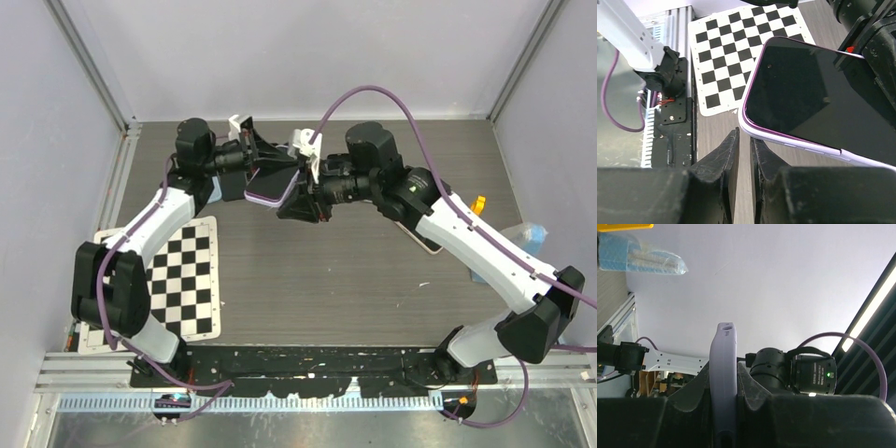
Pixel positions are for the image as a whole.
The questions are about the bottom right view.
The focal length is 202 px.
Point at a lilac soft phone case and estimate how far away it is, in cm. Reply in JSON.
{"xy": [723, 345], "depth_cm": 10.2}
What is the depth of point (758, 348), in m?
0.965
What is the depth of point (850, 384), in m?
2.604
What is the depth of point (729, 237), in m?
0.677
